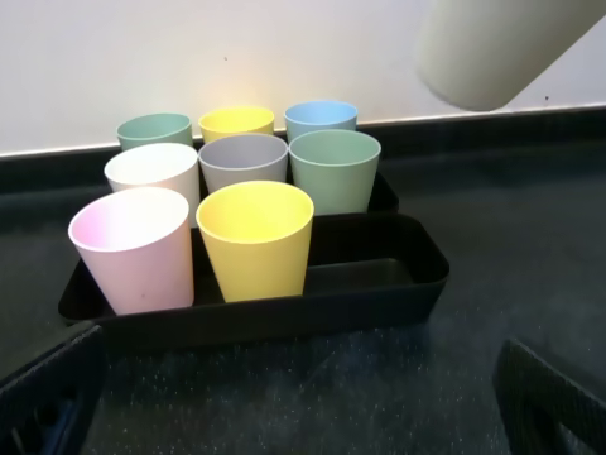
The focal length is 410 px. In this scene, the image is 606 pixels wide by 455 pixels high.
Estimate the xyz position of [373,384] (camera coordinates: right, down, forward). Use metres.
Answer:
(0.043, 0.098, 0.256)

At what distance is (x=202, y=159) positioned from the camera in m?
0.348

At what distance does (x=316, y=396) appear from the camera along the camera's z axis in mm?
249

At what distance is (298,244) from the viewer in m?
0.248

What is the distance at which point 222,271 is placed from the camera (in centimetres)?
25.1

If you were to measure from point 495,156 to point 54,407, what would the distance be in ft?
1.763

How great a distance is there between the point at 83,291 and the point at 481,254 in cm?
32.2

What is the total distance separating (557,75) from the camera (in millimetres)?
508

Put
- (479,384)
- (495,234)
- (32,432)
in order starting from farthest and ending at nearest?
(495,234), (479,384), (32,432)

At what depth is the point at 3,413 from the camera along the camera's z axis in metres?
0.061

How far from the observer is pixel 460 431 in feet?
0.757

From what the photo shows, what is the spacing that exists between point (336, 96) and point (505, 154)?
8.75 inches

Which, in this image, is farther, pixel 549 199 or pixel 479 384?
pixel 549 199

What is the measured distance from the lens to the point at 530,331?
29.0cm

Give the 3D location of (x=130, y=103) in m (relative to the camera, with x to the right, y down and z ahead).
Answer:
(-0.190, -0.137, 0.439)

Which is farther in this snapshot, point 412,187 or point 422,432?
point 412,187

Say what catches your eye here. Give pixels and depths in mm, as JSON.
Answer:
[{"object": "black tray", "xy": [395, 271], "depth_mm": 337}]

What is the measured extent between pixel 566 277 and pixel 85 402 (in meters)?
0.357
